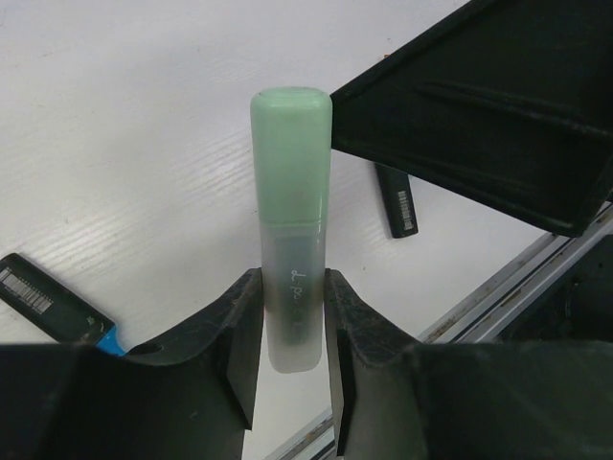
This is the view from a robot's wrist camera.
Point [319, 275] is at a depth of 0.140 m.
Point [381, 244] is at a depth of 0.316 m.
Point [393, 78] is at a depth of 0.107 m.
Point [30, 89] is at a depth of 0.233 m.
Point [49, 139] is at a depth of 0.235 m.
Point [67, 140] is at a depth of 0.239 m.
